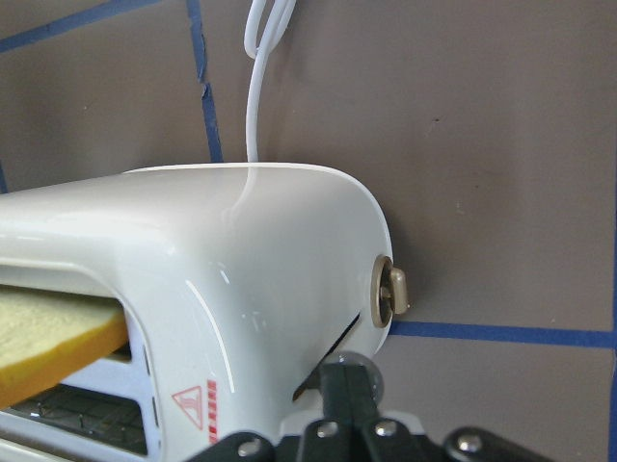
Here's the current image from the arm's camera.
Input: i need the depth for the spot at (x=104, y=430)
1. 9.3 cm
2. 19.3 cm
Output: 2.
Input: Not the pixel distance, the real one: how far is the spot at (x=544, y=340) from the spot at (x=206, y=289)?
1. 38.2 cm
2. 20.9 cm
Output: 2.
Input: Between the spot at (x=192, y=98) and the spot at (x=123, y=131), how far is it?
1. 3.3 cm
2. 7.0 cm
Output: 2.
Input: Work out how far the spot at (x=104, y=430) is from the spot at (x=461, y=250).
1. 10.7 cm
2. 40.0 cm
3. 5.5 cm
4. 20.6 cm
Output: 4.
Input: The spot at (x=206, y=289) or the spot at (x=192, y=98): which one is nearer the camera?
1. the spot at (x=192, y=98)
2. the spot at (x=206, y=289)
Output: 2.
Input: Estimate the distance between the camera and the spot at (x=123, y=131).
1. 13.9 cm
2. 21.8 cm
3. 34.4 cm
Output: 3.
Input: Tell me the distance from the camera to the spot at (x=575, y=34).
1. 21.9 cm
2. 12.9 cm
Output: 1.
